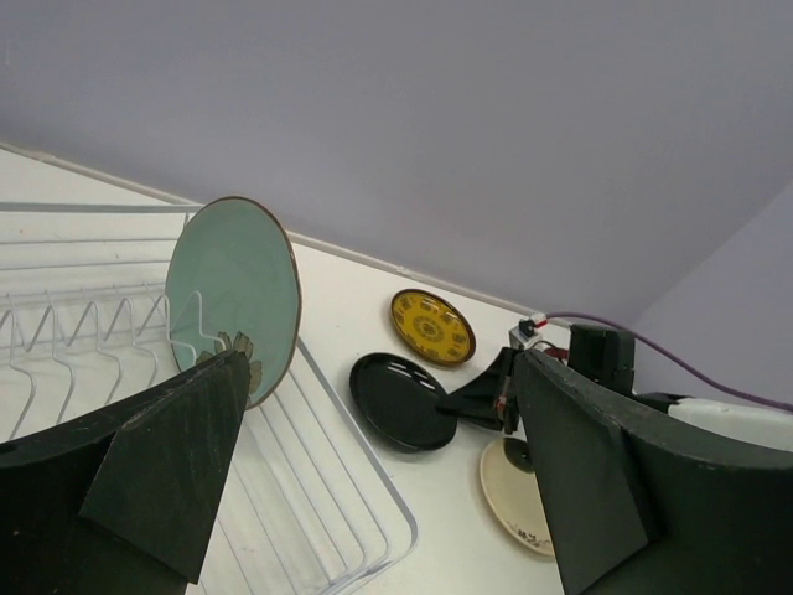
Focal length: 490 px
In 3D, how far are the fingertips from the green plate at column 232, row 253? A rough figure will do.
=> 33 cm.
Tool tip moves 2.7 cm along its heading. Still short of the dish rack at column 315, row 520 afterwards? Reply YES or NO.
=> YES.
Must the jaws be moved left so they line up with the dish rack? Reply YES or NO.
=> YES.
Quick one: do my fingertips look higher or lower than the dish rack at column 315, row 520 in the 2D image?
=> Higher.
